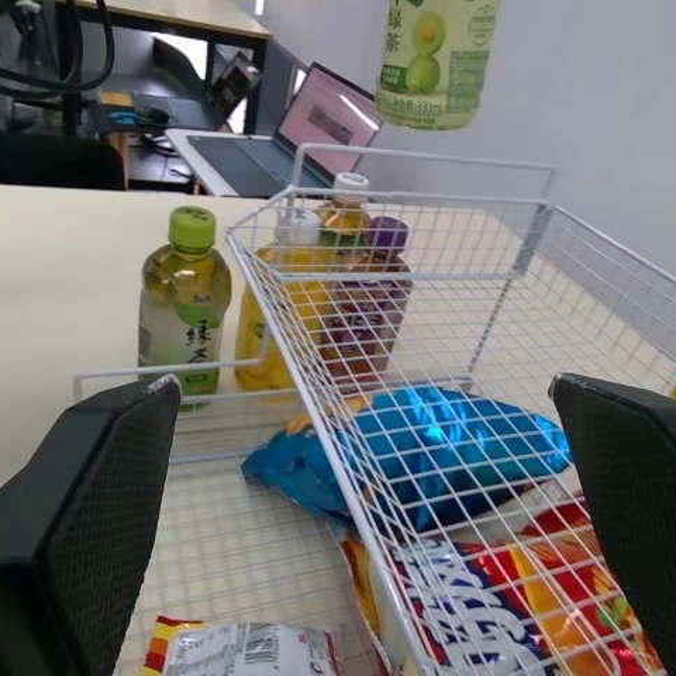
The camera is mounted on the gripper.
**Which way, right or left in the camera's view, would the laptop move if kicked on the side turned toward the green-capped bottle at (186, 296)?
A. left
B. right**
B

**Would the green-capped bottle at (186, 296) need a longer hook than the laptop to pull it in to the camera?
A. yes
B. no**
B

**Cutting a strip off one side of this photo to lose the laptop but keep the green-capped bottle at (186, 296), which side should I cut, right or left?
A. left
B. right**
B

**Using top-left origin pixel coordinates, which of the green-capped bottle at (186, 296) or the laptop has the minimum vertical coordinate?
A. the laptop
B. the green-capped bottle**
A

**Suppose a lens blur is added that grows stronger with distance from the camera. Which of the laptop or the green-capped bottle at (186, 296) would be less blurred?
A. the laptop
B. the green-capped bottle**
B

